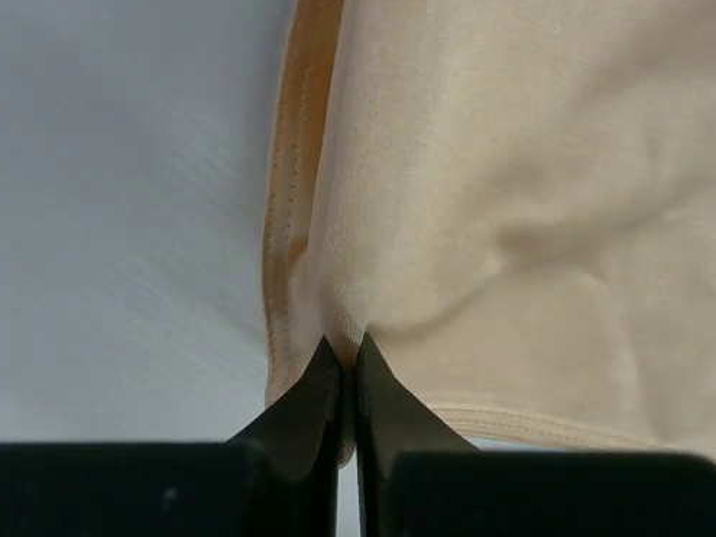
For pixel [680, 520] and pixel [640, 196], which is farther from the camera?
=> pixel [640, 196]
Does pixel [398, 277] appear closer to the camera than pixel [428, 6] in this picture? Return a boolean.
=> false
I'd like the distance from the camera to pixel [379, 225]. Use millimeters. Just the number.
=> 153
So how far away from us is pixel [303, 387] in this picture in millimeters? Just the number.
=> 105
Can you tell how far pixel [424, 384] is from the camera in millimeters? Just the number.
=> 186
How far from pixel [640, 196] is pixel [379, 225] in millimeters? Just the number.
=> 74
